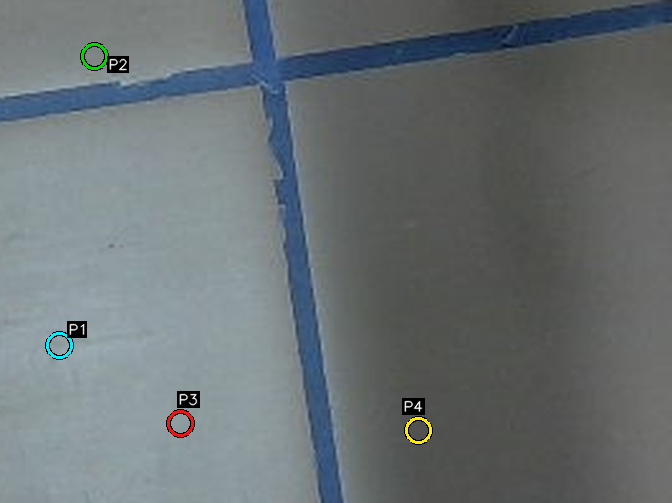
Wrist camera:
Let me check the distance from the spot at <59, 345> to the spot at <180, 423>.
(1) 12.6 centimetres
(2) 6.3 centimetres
(2) 6.3 centimetres
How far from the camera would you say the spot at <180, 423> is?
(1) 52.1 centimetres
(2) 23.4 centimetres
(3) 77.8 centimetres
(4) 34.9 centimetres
(1) 52.1 centimetres
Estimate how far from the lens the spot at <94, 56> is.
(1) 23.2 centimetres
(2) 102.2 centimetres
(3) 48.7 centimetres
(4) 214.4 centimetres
(3) 48.7 centimetres
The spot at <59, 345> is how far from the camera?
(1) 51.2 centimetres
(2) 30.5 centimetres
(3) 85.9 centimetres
(1) 51.2 centimetres
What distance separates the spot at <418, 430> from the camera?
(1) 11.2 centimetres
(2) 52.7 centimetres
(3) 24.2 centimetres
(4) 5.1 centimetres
(2) 52.7 centimetres
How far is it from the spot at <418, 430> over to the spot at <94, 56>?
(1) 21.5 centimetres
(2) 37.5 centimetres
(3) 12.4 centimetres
(1) 21.5 centimetres
